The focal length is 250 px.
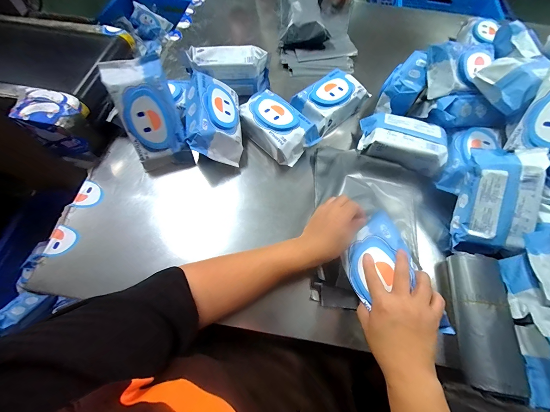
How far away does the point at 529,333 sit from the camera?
1.289 ft

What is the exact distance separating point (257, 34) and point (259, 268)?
37.34 inches

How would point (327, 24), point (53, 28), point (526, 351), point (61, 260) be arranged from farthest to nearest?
point (327, 24), point (53, 28), point (61, 260), point (526, 351)

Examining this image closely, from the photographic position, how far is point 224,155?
525 millimetres

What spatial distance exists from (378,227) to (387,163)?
0.210 m

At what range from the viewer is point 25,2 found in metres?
0.886

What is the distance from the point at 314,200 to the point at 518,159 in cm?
36.1

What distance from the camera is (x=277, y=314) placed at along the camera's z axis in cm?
43.0

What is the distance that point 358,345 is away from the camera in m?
0.411

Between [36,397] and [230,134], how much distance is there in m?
0.449

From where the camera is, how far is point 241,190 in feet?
1.743

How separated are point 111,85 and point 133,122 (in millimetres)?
72

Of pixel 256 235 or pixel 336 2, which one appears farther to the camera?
pixel 336 2

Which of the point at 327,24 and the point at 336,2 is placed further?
the point at 336,2

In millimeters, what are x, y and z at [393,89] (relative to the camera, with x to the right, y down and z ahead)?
(261, -257, 549)

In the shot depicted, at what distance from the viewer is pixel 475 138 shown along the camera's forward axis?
0.523 metres

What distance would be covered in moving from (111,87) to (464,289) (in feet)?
2.362

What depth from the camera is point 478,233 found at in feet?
1.467

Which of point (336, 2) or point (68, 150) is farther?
point (336, 2)

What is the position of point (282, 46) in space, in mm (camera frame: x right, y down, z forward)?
(21, -464, 724)

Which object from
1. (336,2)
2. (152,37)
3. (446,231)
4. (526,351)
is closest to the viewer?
(526,351)

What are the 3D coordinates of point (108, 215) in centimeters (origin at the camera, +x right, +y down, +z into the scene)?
(-33.0, 1.9, 49.3)

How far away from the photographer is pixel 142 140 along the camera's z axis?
0.489 m
